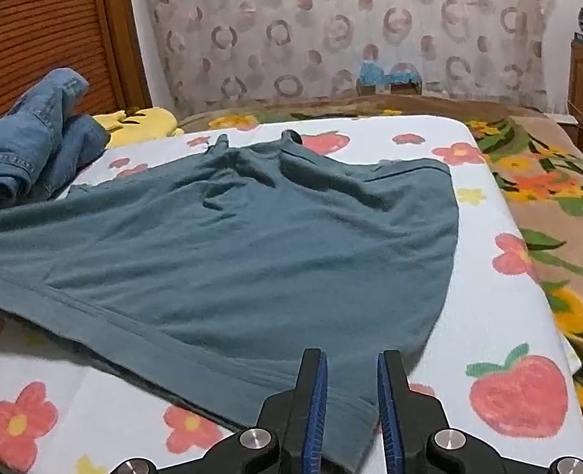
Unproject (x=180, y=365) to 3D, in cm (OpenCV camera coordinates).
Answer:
(-5.3, 5.9, 17.9)

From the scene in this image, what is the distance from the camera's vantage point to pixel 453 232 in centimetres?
23.5

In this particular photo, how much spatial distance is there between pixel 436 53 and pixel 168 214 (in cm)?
194.8

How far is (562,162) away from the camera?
2.618 feet

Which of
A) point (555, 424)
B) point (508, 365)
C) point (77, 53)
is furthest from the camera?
point (77, 53)

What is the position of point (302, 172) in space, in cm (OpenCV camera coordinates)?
(0.8, -5.0, 31.0)

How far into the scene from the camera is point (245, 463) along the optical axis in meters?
0.070

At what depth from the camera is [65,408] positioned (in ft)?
0.557

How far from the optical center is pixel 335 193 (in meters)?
0.291

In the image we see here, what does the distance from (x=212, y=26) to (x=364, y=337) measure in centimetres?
226.8

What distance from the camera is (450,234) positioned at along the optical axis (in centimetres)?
23.4

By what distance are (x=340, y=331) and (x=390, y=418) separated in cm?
10.4

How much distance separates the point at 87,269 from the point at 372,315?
0.189m

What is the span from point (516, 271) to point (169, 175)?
278mm

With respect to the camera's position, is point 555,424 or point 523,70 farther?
point 523,70

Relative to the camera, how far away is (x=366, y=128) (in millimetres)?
421

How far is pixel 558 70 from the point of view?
168.0cm

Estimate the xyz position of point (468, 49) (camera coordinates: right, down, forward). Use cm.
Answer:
(85.7, -96.7, 175.9)

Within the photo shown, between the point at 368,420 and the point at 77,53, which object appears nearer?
the point at 368,420

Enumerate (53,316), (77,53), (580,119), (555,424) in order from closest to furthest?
(555,424), (53,316), (77,53), (580,119)

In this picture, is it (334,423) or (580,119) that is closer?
(334,423)

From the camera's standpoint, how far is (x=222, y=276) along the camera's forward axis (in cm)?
23.2

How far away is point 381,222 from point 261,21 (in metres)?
2.061
